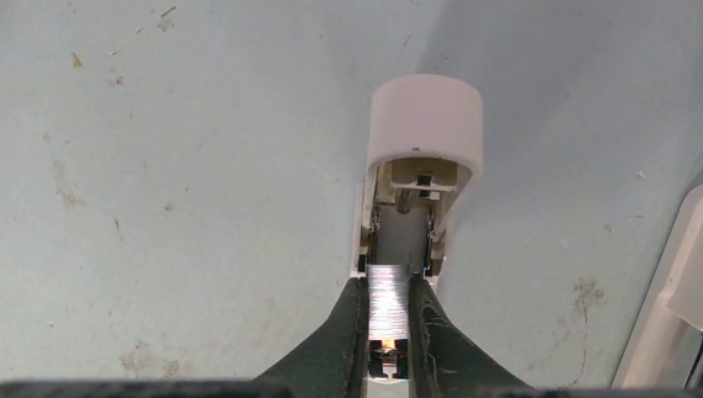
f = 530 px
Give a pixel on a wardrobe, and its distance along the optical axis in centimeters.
No wardrobe in view
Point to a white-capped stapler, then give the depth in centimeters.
(424, 122), 10.0 centimetres
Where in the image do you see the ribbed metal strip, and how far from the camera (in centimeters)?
(392, 316), 14.0 centimetres
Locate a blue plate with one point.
Not in the image
